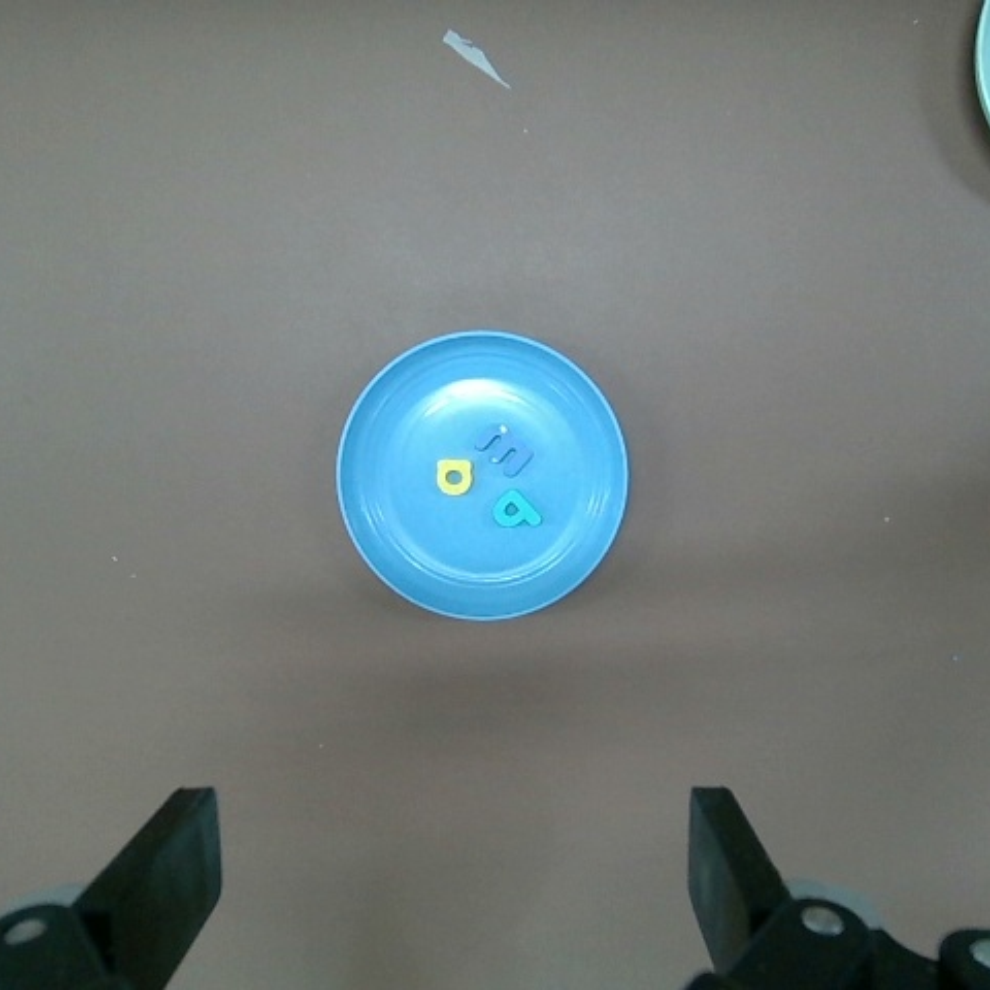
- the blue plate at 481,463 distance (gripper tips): 40.2 centimeters
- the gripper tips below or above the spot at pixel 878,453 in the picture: below
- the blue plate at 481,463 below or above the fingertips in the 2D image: above
